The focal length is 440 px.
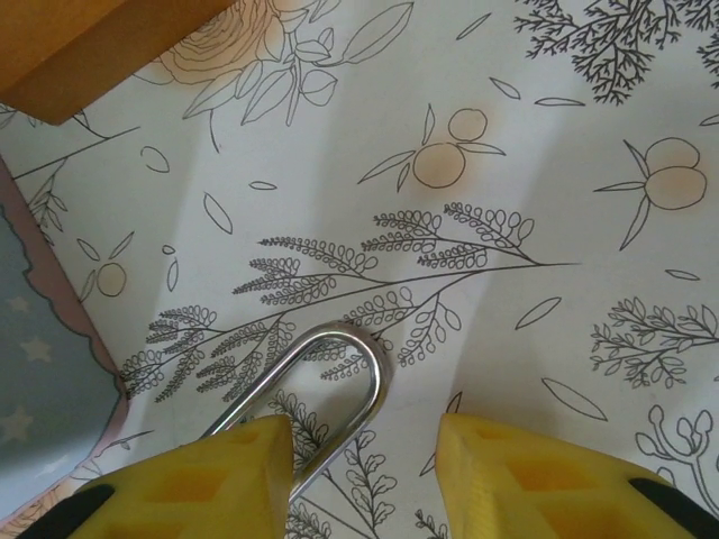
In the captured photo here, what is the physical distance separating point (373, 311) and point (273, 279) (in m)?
0.026

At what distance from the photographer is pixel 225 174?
111 mm

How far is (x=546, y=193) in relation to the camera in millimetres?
93

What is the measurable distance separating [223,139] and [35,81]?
0.049 meters

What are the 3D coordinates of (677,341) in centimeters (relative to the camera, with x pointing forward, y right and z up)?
(8.5, 6.2, -1.4)

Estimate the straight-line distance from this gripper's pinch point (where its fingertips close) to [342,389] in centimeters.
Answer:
1.2

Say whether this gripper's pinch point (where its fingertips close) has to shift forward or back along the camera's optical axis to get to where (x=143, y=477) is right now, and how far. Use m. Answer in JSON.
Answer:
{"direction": "back", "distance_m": 0.027}

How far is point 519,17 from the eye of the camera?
0.321ft

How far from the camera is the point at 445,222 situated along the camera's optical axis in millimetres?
98

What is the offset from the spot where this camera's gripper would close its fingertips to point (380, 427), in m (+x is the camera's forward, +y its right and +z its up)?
(0.004, 0.003, 0.001)

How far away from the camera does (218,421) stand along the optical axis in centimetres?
10.5

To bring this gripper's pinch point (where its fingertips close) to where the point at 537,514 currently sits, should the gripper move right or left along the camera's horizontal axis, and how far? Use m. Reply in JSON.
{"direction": "right", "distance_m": 0.021}

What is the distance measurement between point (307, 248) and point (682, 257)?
79mm

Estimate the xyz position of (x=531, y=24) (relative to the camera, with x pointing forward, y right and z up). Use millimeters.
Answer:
(97, 38, 55)

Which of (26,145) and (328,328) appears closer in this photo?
(328,328)

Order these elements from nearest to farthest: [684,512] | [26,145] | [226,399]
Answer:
[684,512] → [226,399] → [26,145]

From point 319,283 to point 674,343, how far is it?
74mm

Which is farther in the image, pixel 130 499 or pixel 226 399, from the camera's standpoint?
pixel 226 399

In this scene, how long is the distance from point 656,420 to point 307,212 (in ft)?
0.280

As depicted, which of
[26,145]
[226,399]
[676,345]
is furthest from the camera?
[26,145]

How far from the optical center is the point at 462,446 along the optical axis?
7.8 centimetres

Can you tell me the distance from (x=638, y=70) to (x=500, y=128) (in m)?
0.030

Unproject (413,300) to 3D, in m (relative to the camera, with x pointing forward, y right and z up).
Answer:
(0.098, 0.011, -0.007)

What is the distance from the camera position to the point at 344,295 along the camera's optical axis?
10.1cm

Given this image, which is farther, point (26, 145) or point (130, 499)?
point (26, 145)

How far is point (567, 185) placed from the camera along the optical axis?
9.2 centimetres

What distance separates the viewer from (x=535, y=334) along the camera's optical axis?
9.1cm
